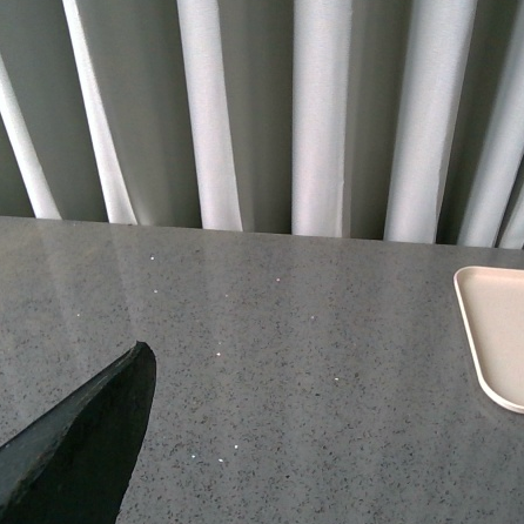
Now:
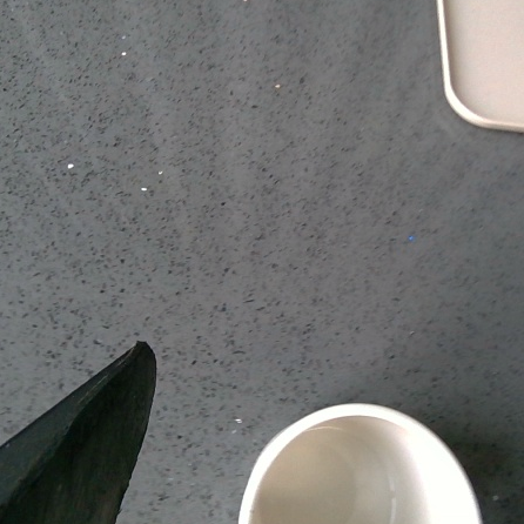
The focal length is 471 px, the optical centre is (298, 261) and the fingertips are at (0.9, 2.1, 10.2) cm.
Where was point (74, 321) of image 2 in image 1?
out of view
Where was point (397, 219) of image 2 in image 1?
[451, 498]
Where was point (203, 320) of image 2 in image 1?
out of view
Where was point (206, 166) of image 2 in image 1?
[274, 442]
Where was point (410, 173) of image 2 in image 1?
[458, 454]
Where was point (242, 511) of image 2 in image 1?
out of view
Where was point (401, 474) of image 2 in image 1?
out of view
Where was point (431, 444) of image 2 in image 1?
out of view
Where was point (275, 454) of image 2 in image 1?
out of view
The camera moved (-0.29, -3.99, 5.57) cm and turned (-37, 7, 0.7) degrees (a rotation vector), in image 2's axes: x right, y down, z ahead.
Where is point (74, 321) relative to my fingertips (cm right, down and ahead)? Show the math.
Match in image 1: out of view, so can't triangulate
Depth by eye ≈ 26.5 cm
Right of the camera = (x − centre x) × depth ÷ focal length = (74 − 298) × 26.5 ÷ 471 = -12.6 cm
Down from the camera = (y − centre y) × depth ÷ focal length = (321 − 261) × 26.5 ÷ 471 = 3.4 cm
From the fingertips = (right, down, depth) − fingertips = (-12.6, 3.4, 26.5) − (0.9, 2.1, 10.2) = (-13.5, 1.3, 16.3) cm
Between the fingers? no
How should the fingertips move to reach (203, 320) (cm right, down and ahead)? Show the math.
Match in image 1: out of view, so can't triangulate
Depth by eye ≈ 27.5 cm
Right of the camera = (x − centre x) × depth ÷ focal length = (203 − 298) × 27.5 ÷ 471 = -5.5 cm
Down from the camera = (y − centre y) × depth ÷ focal length = (320 − 261) × 27.5 ÷ 471 = 3.4 cm
From the fingertips = (right, down, depth) − fingertips = (-5.5, 3.4, 27.5) − (0.9, 2.1, 10.2) = (-6.4, 1.3, 17.3) cm
Between the fingers? no
